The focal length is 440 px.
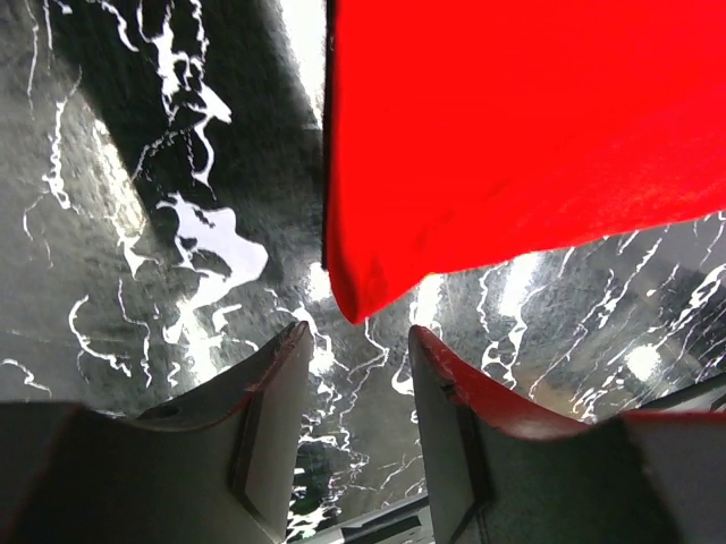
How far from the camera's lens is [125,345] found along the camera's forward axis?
146mm

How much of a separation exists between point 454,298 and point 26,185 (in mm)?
156

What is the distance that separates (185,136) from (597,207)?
0.527 ft

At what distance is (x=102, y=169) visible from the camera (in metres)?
0.107

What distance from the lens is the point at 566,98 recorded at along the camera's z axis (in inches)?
5.54

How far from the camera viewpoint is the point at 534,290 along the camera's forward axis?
0.714 feet

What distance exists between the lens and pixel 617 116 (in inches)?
6.05

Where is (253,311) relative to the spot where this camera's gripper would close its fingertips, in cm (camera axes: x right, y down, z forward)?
(-3.8, -0.7, 0.8)

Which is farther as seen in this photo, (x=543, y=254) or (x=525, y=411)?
(x=543, y=254)

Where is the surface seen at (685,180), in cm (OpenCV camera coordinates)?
(14.3, -4.2, 19.5)

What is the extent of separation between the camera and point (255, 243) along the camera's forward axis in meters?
0.138

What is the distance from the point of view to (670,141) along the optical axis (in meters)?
0.173

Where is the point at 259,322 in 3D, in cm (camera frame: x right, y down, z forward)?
(-3.9, 1.7, 16.2)

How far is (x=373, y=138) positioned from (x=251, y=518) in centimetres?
9.7

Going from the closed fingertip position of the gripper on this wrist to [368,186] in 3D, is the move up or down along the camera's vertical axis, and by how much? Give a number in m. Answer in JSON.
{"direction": "up", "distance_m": 0.047}

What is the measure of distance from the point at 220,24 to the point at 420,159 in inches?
2.57

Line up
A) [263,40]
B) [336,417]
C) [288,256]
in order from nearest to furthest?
[263,40], [288,256], [336,417]

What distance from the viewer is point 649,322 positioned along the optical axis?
0.981 ft

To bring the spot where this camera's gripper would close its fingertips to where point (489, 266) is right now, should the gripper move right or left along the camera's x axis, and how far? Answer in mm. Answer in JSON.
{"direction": "right", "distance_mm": 56}

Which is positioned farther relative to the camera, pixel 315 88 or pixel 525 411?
pixel 315 88

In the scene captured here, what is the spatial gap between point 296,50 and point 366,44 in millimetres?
17

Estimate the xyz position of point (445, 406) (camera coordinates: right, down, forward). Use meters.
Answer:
(0.015, 0.024, 0.081)

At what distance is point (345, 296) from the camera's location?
0.525 feet

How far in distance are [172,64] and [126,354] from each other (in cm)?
9.8

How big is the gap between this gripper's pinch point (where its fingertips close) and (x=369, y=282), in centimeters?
1.9

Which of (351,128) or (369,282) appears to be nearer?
(351,128)

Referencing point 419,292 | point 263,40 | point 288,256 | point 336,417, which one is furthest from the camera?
point 336,417
